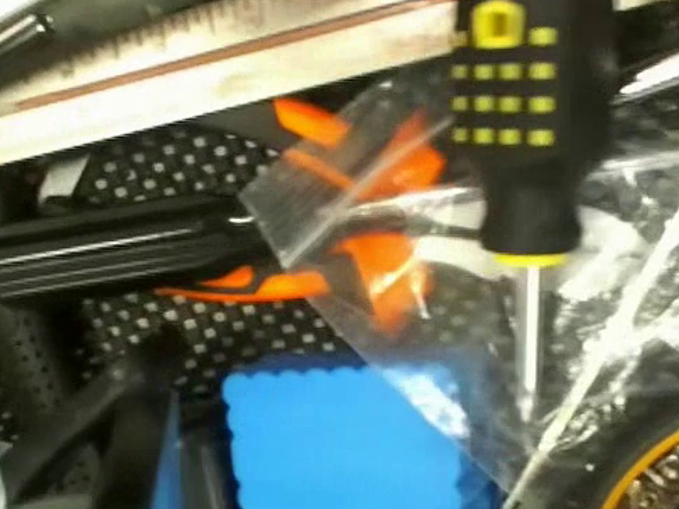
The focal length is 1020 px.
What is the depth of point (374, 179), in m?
0.240
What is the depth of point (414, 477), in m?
0.244
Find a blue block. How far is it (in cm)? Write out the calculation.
Position in the image: (357, 455)
Opposite edges: (228, 448), (470, 458)
Apparent span = sqrt((470 - 228)**2 + (458 - 448)**2) = 242 px
Real span ~ 6.1 cm
Depth = focal length * real span / apparent span = 1020 * 6.1 / 242 = 25.7 cm
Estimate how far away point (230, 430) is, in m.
0.268
